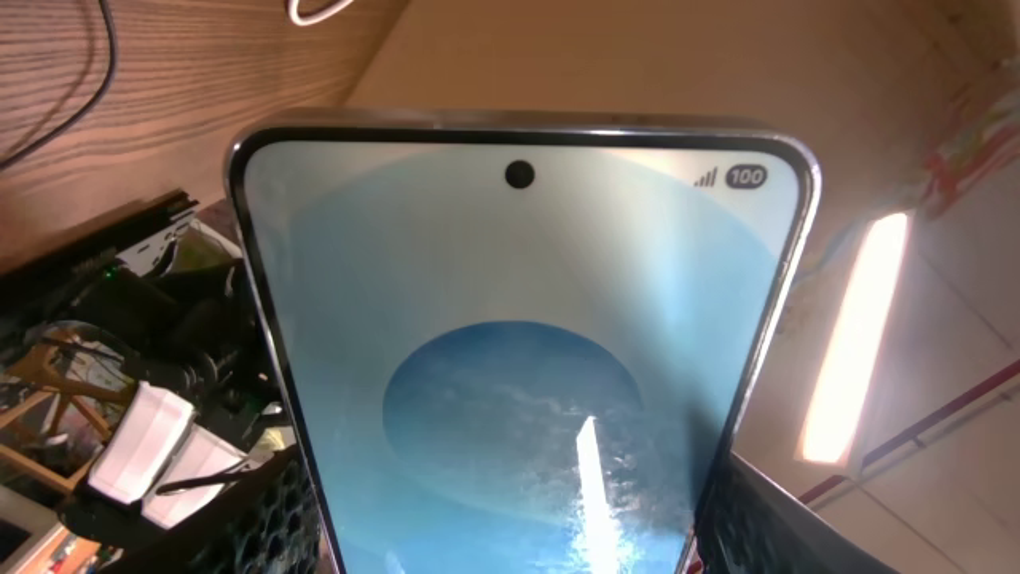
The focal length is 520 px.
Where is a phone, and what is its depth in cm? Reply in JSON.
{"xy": [521, 265], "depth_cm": 6.5}
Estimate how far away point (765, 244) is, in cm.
6.3
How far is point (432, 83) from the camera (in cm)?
83.0
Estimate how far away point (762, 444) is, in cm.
267.9
